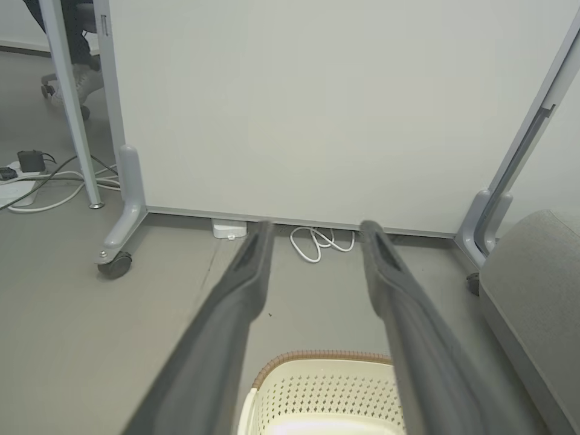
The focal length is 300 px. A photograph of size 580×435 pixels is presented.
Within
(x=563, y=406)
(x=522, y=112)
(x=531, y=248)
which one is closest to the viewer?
(x=563, y=406)

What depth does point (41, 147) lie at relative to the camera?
1.190 m

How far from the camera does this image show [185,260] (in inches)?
30.68

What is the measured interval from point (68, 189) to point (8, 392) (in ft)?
2.146

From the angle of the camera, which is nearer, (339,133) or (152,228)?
(339,133)

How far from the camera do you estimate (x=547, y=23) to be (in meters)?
0.549

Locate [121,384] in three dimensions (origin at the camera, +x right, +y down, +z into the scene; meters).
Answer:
(-0.285, 0.284, 0.528)

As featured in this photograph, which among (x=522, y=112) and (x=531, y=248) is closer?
(x=531, y=248)

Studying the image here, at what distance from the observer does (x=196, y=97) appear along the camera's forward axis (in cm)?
66.6

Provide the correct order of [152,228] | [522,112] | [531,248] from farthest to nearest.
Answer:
[152,228], [522,112], [531,248]

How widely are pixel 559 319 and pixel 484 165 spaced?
1.479 feet

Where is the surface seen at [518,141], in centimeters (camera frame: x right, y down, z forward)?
(60.9, -20.5, 70.4)

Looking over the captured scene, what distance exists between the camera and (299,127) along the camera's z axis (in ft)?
2.293

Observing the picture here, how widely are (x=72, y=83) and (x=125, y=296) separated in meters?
0.549

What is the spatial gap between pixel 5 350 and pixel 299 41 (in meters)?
0.799

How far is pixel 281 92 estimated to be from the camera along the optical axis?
0.655 meters

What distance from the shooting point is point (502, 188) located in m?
0.789

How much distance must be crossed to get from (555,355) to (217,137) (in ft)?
2.619

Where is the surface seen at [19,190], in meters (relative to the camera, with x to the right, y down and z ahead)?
(-0.792, -0.082, 0.923)

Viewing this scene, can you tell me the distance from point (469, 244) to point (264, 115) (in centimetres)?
71.1

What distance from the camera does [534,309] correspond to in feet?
1.613

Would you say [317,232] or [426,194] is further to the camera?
[317,232]

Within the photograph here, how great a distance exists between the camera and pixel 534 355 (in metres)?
0.478
